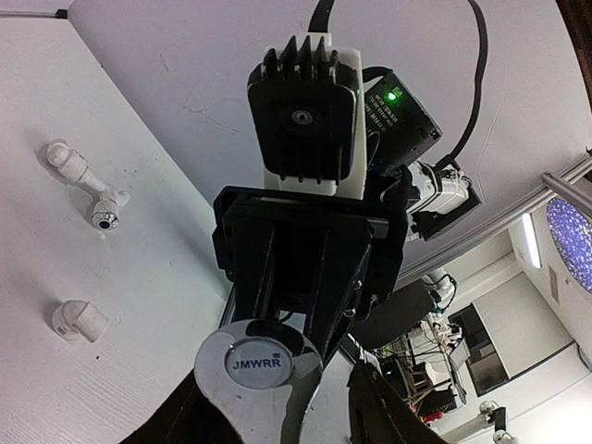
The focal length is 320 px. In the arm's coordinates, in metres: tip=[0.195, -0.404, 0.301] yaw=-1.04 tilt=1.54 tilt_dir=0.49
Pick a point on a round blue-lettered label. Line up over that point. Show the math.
Round blue-lettered label: pixel (257, 361)
Spot straight below the gripper: (36, 436)
Gap right in the picture ≈ -0.023 m (as if seen from straight overhead; perspective puts the point's pixel right of the landing spot)
Gap up in the picture ≈ -0.010 m (as if seen from straight overhead; perspective puts the point's pixel above the landing spot)
Picture right, in the arm's axes = (cos(yaw), sin(yaw)) = (cos(-1.04), sin(-1.04)) = (0.506, -0.862)
Picture up, in the arm's axes = (-sin(yaw), cos(yaw)) = (0.862, 0.506)
Move = gap right · picture right + gap up · picture up = -0.023 · (0.506, -0.862) + (-0.010) · (0.862, 0.506) = (-0.020, 0.015) m
New position = tip + move = (0.195, -0.404) + (-0.020, 0.015) = (0.175, -0.389) m
Length of the move = √((-0.020)² + 0.015²) = 0.025 m
Already lined up (within 0.02 m)? 0.025 ≥ 0.02, so no
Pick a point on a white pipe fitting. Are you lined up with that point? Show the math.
White pipe fitting: pixel (67, 159)
Spot straight below the gripper: (36, 436)
Gap right in the picture ≈ -0.170 m (as if seen from straight overhead; perspective puts the point's pixel right of the landing spot)
Gap up in the picture ≈ 0.276 m
Picture right, in the arm's axes = (cos(yaw), sin(yaw)) = (cos(-1.04), sin(-1.04)) = (0.506, -0.862)
Picture up, in the arm's axes = (-sin(yaw), cos(yaw)) = (0.862, 0.506)
Move = gap right · picture right + gap up · picture up = -0.170 · (0.506, -0.862) + 0.276 · (0.862, 0.506) = (0.152, 0.286) m
New position = tip + move = (0.195, -0.404) + (0.152, 0.286) = (0.347, -0.118) m
Length of the move = √(0.152² + 0.286²) = 0.324 m
Lined up (within 0.02 m)? 0.324 ≥ 0.02, so no
